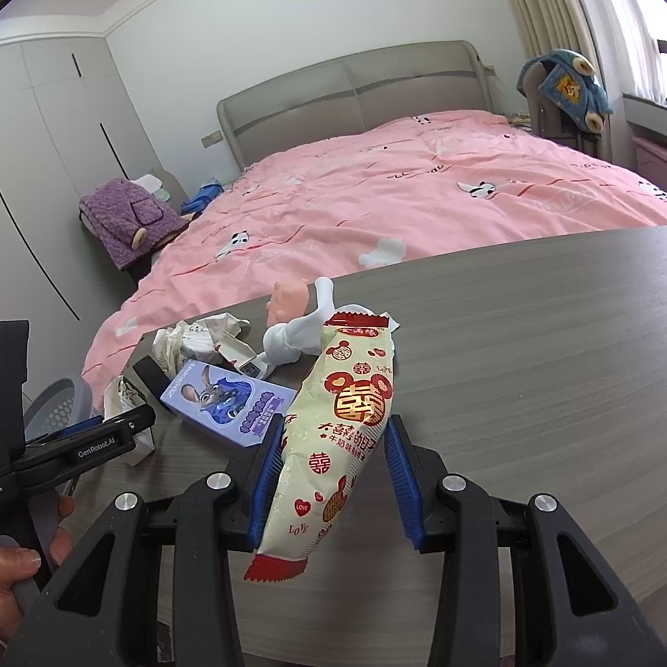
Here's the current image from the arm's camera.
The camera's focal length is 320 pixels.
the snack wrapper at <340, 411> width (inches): 1.1
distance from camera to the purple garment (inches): 45.4
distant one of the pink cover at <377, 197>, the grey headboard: grey headboard
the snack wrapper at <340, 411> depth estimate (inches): 4.3
